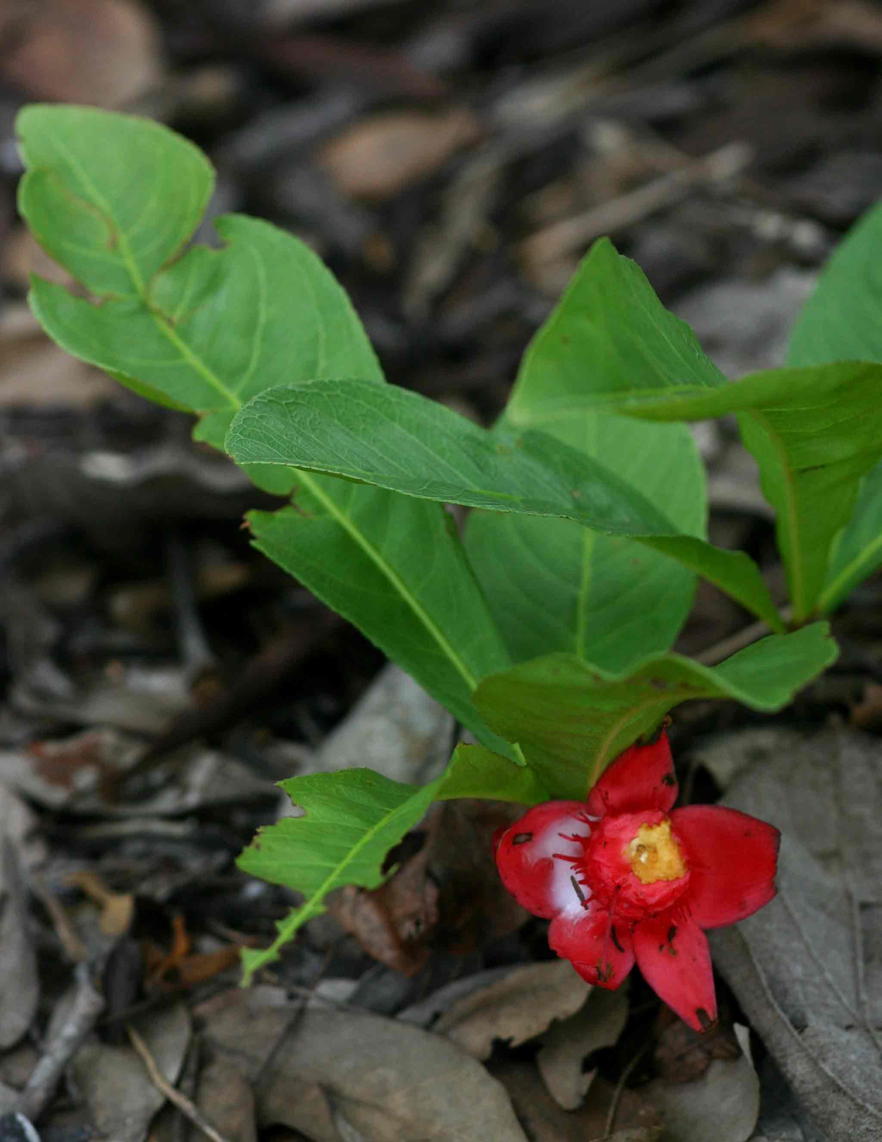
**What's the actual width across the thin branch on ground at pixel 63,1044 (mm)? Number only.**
5

